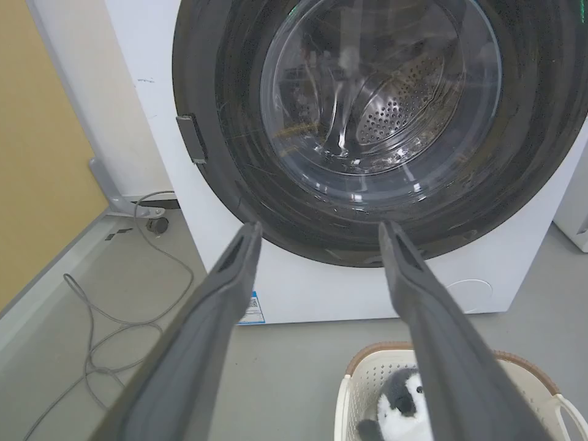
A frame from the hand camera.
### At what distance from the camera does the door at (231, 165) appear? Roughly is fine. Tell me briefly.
Roughly 402 mm.

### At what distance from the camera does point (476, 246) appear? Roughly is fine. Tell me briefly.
Roughly 486 mm.

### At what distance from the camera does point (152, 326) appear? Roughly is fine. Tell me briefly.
Roughly 752 mm.

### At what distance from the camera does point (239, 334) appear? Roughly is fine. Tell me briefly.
Roughly 688 mm.

